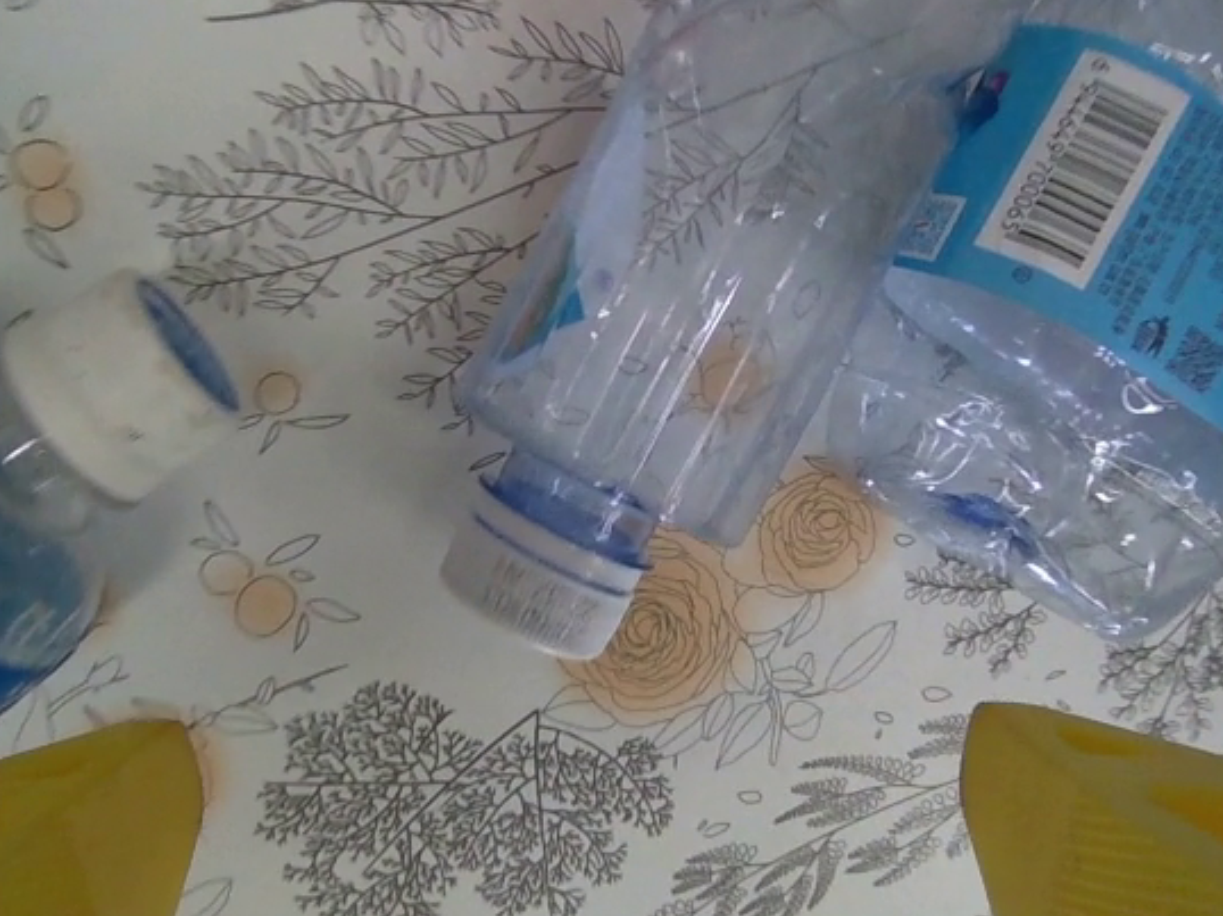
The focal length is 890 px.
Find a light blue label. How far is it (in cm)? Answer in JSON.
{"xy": [1105, 194], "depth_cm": 14.2}
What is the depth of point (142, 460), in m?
0.13
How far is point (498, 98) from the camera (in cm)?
17.0
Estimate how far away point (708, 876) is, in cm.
19.5
